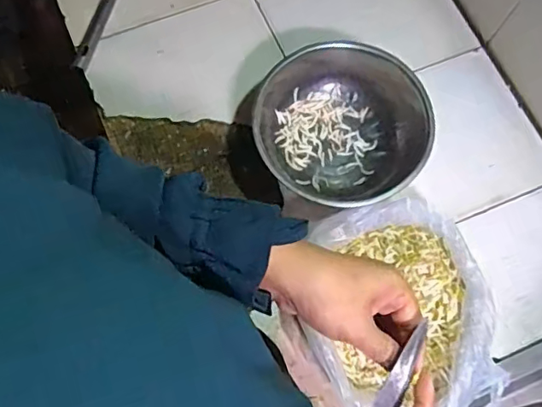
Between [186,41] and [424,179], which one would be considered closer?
[424,179]

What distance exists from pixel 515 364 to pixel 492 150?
0.25 metres

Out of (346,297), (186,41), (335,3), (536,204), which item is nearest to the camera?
(346,297)

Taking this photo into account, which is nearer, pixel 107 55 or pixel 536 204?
pixel 536 204

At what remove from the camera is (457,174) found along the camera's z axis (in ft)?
2.11

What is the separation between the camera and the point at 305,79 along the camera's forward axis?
0.63 meters

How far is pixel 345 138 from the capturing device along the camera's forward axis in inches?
25.62

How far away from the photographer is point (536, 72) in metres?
0.61

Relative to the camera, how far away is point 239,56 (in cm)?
73.2

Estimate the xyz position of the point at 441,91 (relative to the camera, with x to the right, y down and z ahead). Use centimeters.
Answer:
(20.7, -13.7, 66.3)

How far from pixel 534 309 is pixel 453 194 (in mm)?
155

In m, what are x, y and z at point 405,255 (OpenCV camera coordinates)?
(0.139, 0.054, 0.557)

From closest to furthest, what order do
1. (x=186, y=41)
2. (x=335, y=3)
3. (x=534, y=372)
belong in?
1. (x=534, y=372)
2. (x=186, y=41)
3. (x=335, y=3)

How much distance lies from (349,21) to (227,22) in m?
0.25

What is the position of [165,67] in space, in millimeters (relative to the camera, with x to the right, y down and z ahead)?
(-153, -194, 741)

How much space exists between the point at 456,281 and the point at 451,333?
54mm

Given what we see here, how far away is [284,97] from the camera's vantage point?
0.65 m

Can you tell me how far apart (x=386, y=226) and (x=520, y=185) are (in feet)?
0.65

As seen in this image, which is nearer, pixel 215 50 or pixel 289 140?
pixel 289 140

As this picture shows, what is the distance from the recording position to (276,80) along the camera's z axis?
2.072ft

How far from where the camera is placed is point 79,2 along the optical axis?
93.8 cm

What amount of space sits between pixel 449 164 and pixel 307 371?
297 millimetres

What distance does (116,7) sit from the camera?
2.208 feet
